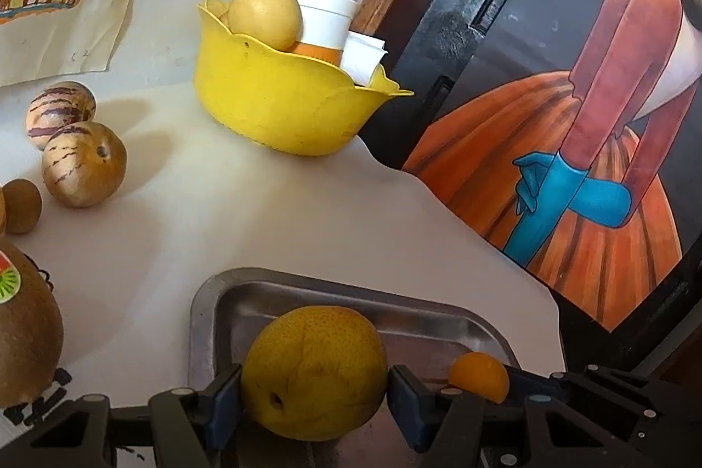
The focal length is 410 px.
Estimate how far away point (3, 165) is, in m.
0.187
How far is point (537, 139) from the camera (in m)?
0.587
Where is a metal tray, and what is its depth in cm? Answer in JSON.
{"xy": [423, 336], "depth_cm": 24.5}
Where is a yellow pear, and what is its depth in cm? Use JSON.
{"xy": [313, 371], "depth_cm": 12.1}
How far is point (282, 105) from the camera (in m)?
0.298
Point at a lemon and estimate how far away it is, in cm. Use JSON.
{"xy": [265, 12], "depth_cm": 24.0}
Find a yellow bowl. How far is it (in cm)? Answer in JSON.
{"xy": [292, 103], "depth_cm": 29.6}
